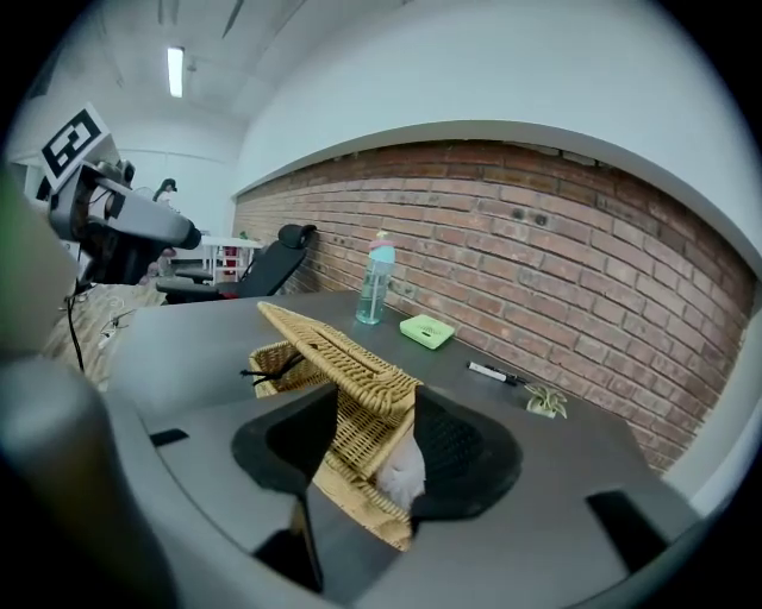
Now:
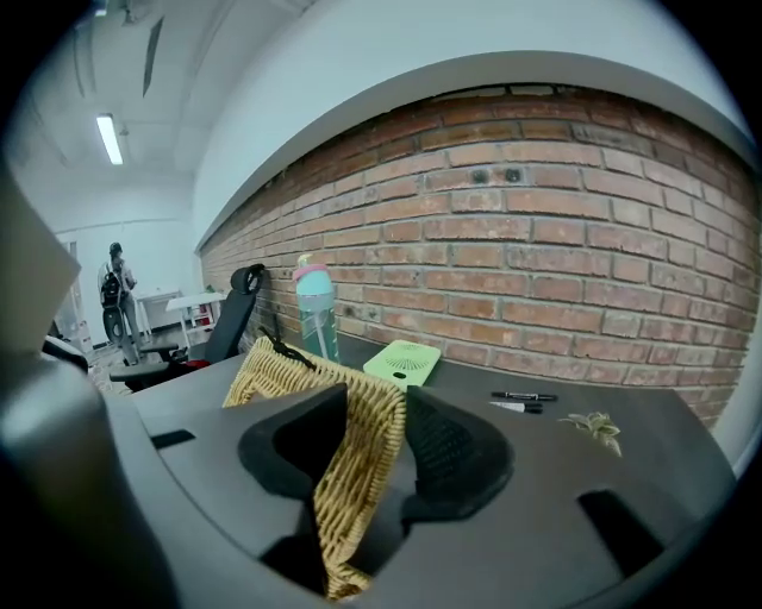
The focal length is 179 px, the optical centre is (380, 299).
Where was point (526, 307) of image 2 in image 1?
[523, 314]
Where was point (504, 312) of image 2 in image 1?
[507, 313]
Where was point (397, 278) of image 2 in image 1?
[436, 269]
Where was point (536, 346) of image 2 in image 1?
[523, 345]
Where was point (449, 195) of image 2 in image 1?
[492, 220]
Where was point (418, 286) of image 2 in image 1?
[451, 278]
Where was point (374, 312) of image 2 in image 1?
[410, 289]
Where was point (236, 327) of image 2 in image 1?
[279, 276]
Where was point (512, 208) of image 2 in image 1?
[533, 243]
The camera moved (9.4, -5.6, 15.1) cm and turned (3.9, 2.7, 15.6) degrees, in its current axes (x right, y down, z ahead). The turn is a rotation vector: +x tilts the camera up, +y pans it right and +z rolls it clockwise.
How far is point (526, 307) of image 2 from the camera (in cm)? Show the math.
Same point in image 1: (523, 314)
Lens distortion: too large to triangulate
Estimated depth ≈ 32.9 cm
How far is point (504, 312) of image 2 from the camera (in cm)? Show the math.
Same point in image 1: (507, 313)
Lens distortion: too large to triangulate
Estimated depth ≈ 35.7 cm
